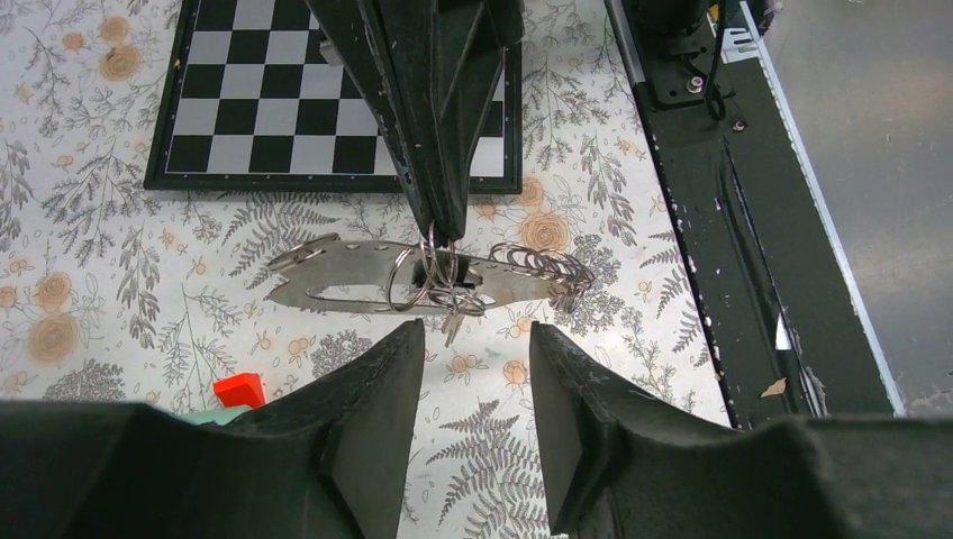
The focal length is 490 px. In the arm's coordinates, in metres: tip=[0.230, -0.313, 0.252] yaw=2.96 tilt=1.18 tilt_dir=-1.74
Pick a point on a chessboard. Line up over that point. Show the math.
Chessboard: at (266, 126)
Where the gripper would land: (485, 389)
Error right in the image ≈ -0.188 m
Error up in the image ≈ 0.219 m
Image right, in the arm's axes = (cos(yaw), sin(yaw)) = (cos(2.96), sin(2.96)) = (-0.984, 0.181)
Image up, in the arm's axes = (-sin(yaw), cos(yaw)) = (-0.181, -0.984)
Move = error right * image right + error up * image up = -0.188 * (-0.984, 0.181) + 0.219 * (-0.181, -0.984) = (0.145, -0.250) m
Target = tip + move = (0.230, -0.313) + (0.145, -0.250) = (0.375, -0.563) m
Length of the move = sqrt(0.145^2 + (-0.250)^2) = 0.289 m
Lined up to begin with (within 0.02 m)? 0.289 >= 0.02, so no
